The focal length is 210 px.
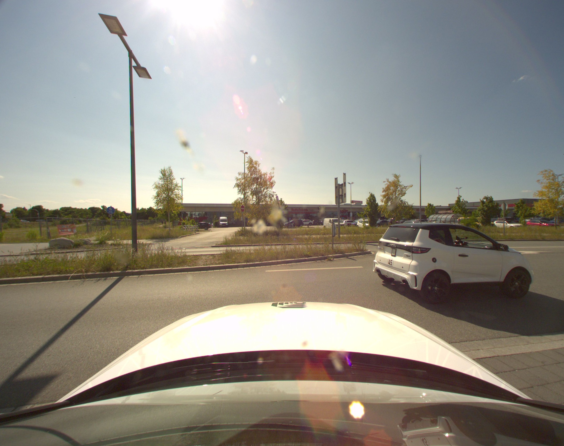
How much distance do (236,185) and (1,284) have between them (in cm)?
1716

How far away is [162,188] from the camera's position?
20.6m

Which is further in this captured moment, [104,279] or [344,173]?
[344,173]

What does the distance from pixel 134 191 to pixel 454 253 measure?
892 centimetres

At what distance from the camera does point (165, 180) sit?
796 inches

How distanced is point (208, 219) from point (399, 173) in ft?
177

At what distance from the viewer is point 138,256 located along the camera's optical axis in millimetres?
6557

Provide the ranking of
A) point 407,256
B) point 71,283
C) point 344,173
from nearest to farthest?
point 407,256, point 71,283, point 344,173

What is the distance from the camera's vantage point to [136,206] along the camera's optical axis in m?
7.10

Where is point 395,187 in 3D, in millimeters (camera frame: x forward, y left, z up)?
(22409, -11581, 3627)

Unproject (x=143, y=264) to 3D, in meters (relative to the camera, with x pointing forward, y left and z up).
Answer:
(6.58, 4.43, -1.33)

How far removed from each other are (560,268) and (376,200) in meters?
22.6

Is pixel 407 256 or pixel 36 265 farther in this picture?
pixel 36 265

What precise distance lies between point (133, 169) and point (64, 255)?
3.23 metres

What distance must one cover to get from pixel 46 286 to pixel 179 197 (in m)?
17.3

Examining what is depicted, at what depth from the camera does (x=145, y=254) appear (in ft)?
21.1

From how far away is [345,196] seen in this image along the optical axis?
14.7m

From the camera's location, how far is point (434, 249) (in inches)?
155

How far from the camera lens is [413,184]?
72.9ft

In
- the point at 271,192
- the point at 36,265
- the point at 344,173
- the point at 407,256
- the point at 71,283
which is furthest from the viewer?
the point at 271,192

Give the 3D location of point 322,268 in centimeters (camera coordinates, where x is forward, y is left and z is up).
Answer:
(649, -112, -141)

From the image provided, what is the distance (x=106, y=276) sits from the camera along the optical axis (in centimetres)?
573

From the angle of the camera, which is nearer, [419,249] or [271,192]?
[419,249]
